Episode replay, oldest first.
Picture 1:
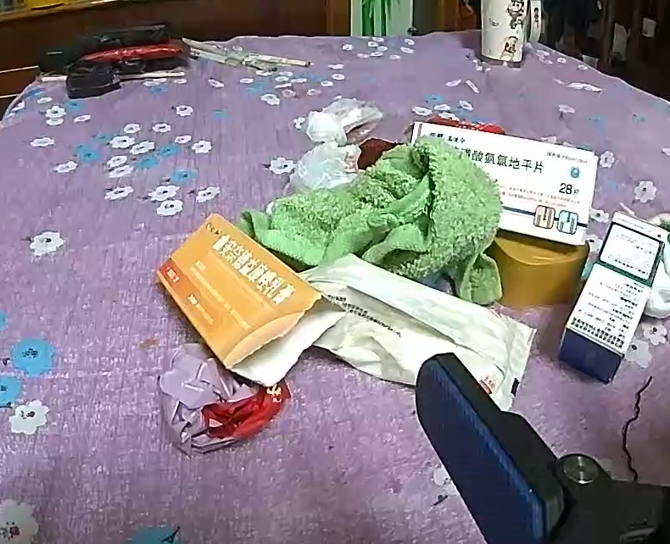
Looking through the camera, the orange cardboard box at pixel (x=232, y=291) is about 22.2 cm away.
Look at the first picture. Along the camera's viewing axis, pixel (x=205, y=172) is 39.8 cm out.
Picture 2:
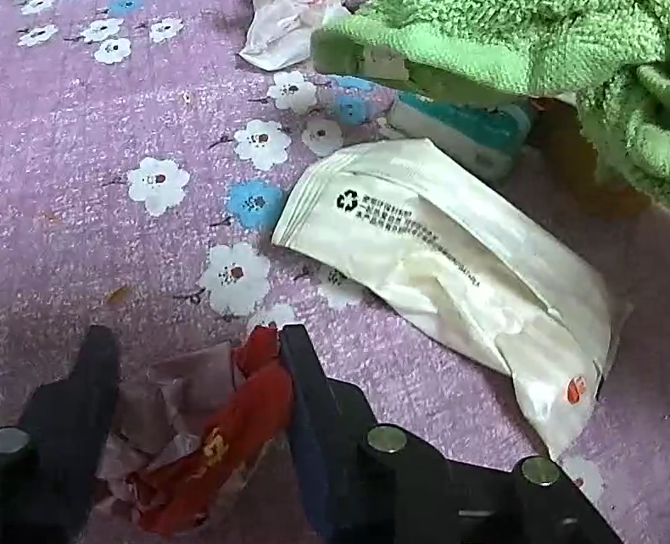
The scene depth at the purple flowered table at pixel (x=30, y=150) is 17.3 cm.
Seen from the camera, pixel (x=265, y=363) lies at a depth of 12.0 cm.
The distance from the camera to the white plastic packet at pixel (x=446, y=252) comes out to 14.9 cm.
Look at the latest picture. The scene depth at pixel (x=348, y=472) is 8.1 cm.
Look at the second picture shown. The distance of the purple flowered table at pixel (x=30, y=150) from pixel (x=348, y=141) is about 12.7 cm.
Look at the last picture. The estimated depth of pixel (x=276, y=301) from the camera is 16.0 cm.
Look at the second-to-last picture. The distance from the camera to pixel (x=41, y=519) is 16.1 cm.
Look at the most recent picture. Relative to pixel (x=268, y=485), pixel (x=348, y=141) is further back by 7.8 cm.
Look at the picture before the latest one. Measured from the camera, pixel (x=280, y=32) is 93.0 cm away.
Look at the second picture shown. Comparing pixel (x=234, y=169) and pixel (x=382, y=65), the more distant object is pixel (x=234, y=169).
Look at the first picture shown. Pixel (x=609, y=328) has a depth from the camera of 22.7 cm.
